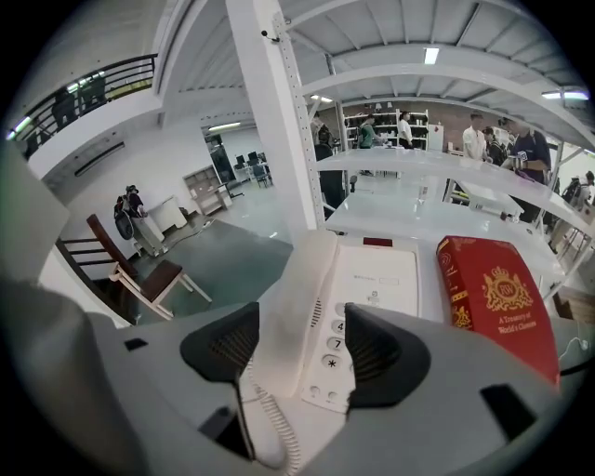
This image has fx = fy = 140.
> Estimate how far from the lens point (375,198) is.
Approximately 111 centimeters.
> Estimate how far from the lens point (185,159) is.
Approximately 270 centimeters.
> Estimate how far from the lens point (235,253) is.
Approximately 154 centimeters.
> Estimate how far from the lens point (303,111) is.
Approximately 59 centimeters.
